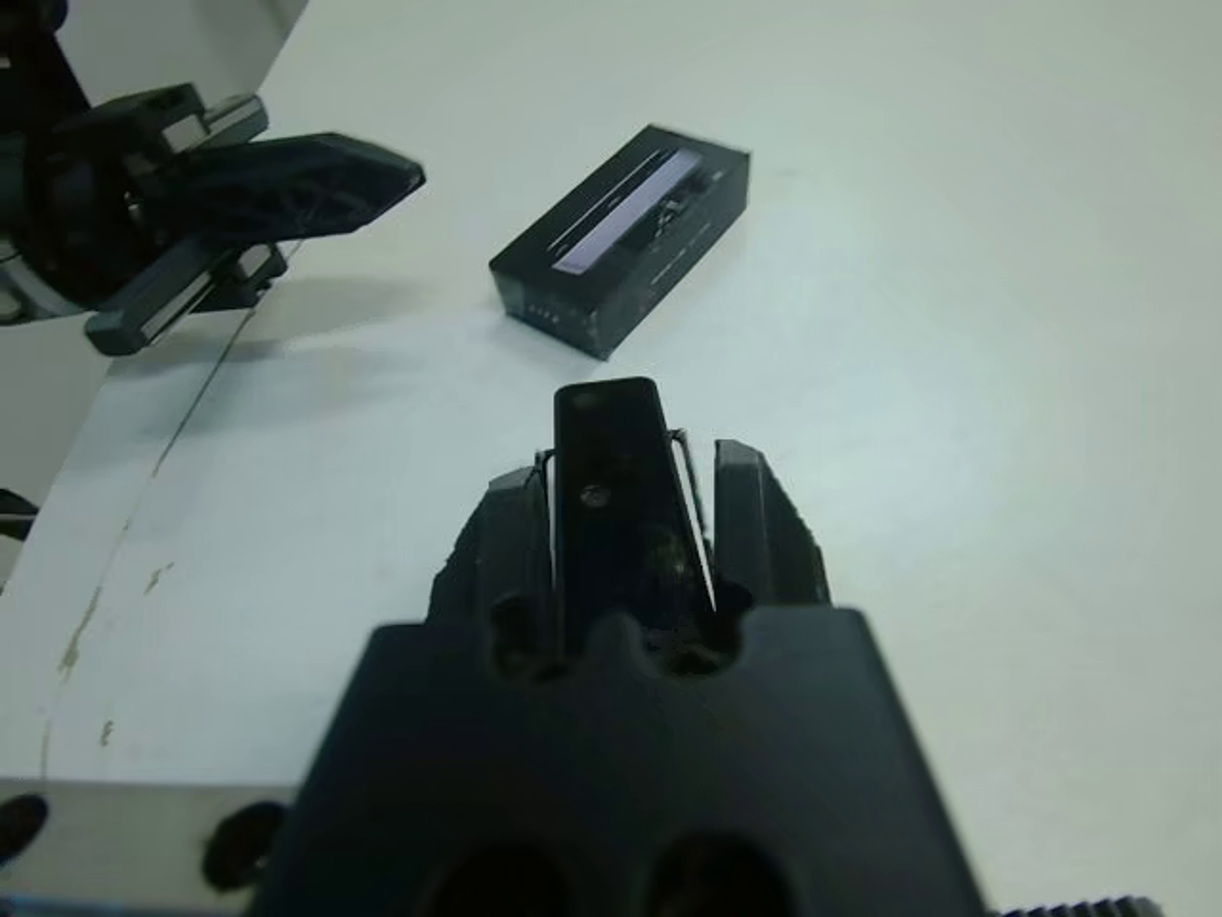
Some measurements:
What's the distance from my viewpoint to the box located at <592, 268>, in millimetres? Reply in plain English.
The distance from the camera to the box located at <592, 268> is 215 millimetres.
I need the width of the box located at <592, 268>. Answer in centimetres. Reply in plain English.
In reality, the box located at <592, 268> is 5.7 centimetres wide.
